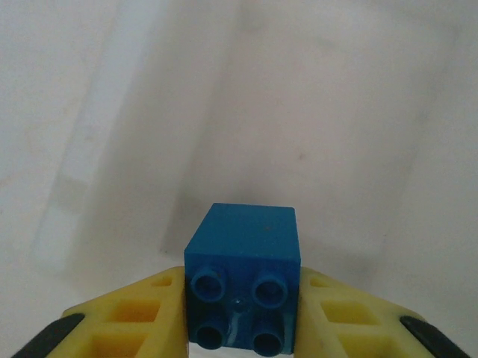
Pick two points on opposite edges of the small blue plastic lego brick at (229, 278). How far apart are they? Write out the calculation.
Physical span: about 3.1 cm
Opposite edges: (186, 276), (299, 282)
Apparent span = sqrt((299 - 186)^2 + (282 - 276)^2) = 113 px
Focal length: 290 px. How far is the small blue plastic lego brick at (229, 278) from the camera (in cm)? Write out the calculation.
Depth = focal length * physical span / apparent span = 290 * 3.1 / 113 = 8.0 cm
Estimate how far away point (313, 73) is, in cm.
13.4
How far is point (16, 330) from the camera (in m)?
0.140
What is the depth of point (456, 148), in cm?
13.3
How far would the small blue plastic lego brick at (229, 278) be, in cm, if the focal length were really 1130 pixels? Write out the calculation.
Depth = focal length * physical span / apparent span = 1130 * 3.1 / 113 = 31.0 cm
